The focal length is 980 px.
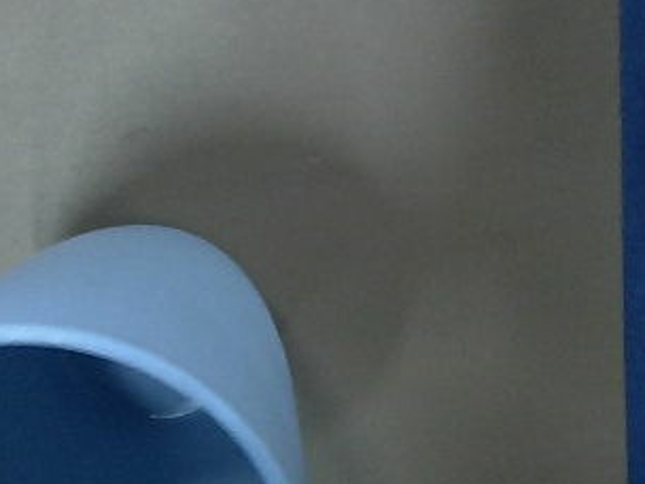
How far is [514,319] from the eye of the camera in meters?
0.242

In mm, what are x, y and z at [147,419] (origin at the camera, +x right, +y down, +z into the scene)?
(-44, 44, 247)

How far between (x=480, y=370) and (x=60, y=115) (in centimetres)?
11.9

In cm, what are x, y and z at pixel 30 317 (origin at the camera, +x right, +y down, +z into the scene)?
(-4.3, 1.1, 14.5)

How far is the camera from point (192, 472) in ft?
0.761

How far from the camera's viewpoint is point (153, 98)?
0.227 meters

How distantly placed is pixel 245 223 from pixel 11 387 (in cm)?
6.5

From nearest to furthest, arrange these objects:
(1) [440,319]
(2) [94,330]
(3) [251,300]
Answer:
(2) [94,330], (3) [251,300], (1) [440,319]

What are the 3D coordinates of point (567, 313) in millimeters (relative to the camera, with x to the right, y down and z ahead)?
(60, 18, 241)

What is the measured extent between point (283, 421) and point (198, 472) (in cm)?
6.4

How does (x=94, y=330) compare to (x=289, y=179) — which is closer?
(x=94, y=330)

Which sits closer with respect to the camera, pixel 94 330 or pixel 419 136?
pixel 94 330

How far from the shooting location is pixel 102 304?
158mm

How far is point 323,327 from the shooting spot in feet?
0.797

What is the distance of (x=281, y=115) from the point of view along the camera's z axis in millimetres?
228

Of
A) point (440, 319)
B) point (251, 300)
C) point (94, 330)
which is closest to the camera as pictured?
point (94, 330)

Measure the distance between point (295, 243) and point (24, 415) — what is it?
0.242 ft

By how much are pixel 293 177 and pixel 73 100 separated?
0.177ft

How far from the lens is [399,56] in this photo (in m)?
0.224

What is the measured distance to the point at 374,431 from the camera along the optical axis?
25.1 centimetres

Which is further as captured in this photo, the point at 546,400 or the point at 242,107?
the point at 546,400

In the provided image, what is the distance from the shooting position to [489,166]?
231 mm
